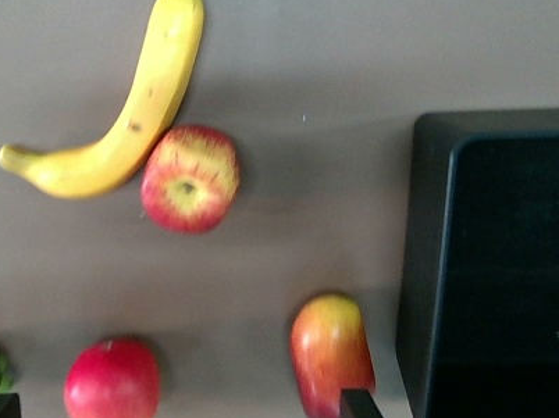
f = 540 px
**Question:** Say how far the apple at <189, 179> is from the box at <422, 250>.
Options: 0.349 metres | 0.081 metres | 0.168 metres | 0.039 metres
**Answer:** 0.168 metres

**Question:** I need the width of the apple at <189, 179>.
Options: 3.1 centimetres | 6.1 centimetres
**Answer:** 6.1 centimetres

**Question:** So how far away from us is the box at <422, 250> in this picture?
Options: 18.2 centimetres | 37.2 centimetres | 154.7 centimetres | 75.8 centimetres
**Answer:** 37.2 centimetres

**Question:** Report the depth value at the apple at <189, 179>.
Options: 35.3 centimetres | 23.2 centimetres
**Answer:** 35.3 centimetres

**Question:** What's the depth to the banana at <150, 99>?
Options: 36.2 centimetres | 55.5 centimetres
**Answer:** 36.2 centimetres

